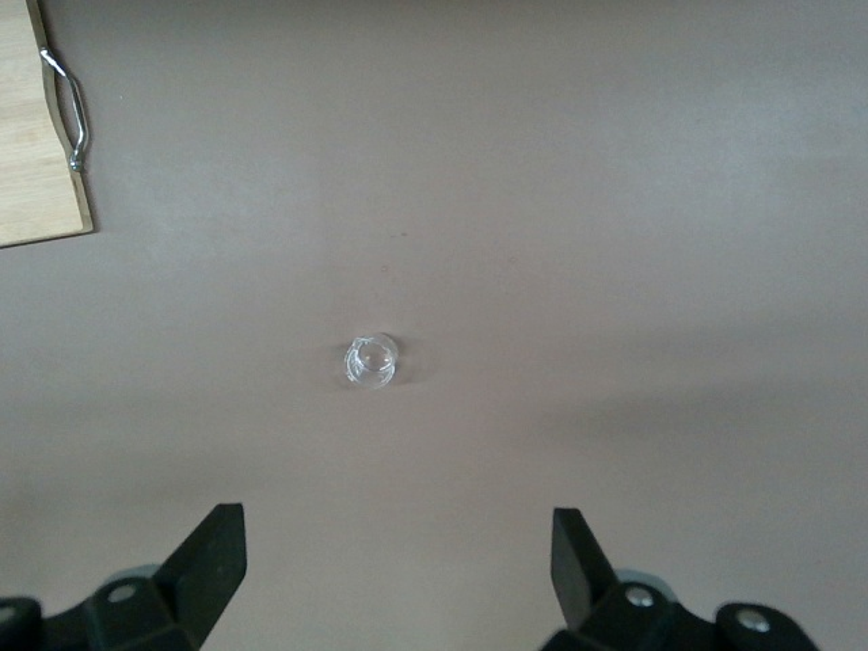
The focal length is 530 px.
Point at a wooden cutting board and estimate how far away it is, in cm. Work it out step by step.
Position in the image: (34, 149)
Opposite edges: (47, 41), (47, 239)
Size in the image = 239 - 41 = 198 px
Physical size ≈ 19.0 cm
Distance from the camera = focal length * physical size / size in the image = 530 * 19.0 / 198 = 50.9 cm
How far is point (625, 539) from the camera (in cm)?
58.5
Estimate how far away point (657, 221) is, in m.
0.530
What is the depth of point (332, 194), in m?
0.530
